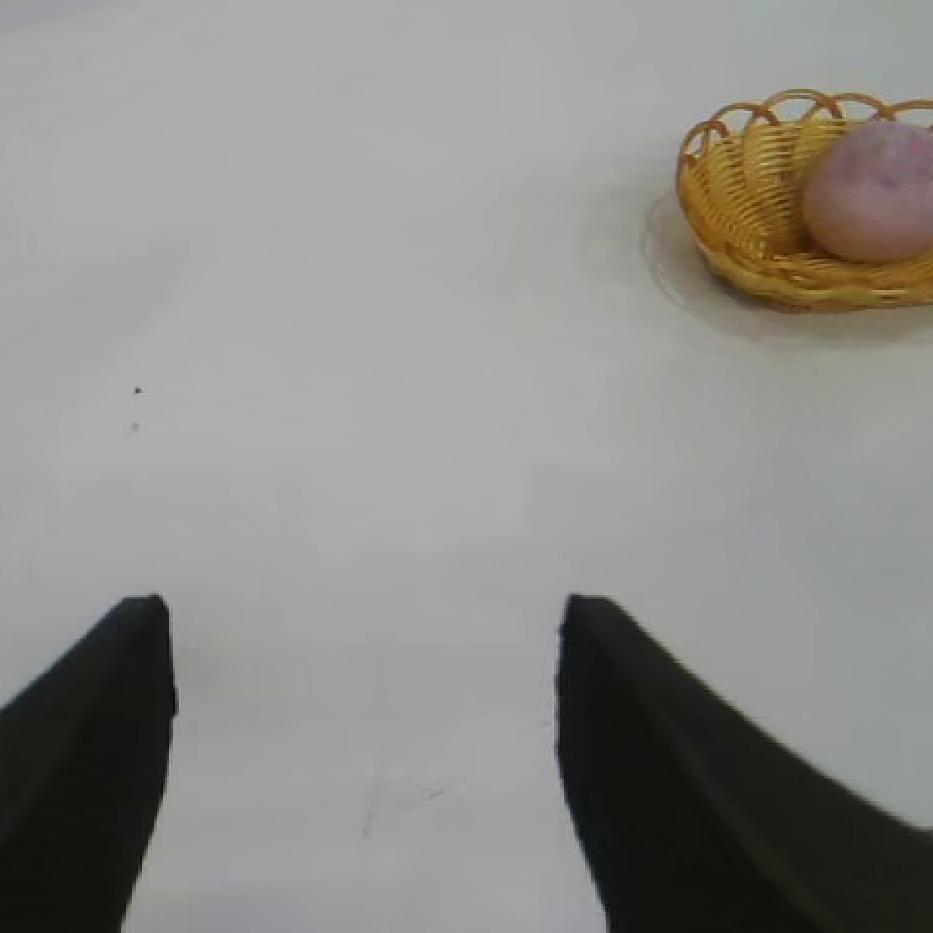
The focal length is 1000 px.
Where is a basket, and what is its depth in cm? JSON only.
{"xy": [733, 214], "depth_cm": 44.1}
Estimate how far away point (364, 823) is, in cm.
30.0
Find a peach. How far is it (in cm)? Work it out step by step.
Pixel: (883, 189)
Endpoints: (881, 119), (881, 263)
Apparent span = 263 − 119 = 144 px
Physical span ≈ 5.9 cm
Depth = focal length × physical span ÷ apparent span = 1000 × 5.9 ÷ 144 = 41.0 cm
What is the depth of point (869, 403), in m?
0.394
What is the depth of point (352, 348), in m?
0.414
